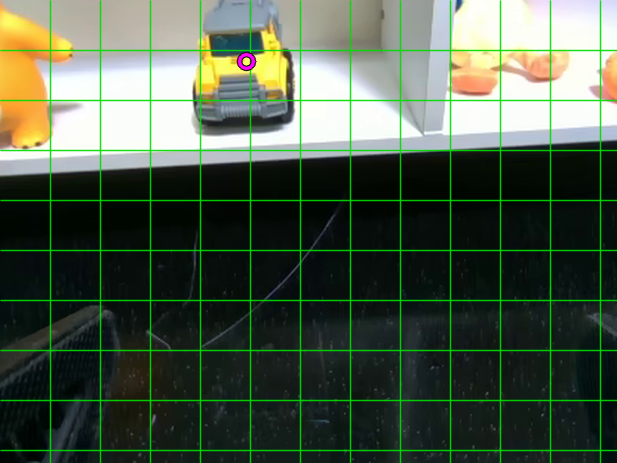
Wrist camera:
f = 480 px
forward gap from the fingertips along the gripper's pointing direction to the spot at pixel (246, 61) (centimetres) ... 22.1
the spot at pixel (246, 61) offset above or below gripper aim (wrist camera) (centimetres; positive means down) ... -1.8
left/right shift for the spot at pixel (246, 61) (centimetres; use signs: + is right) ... -5.6
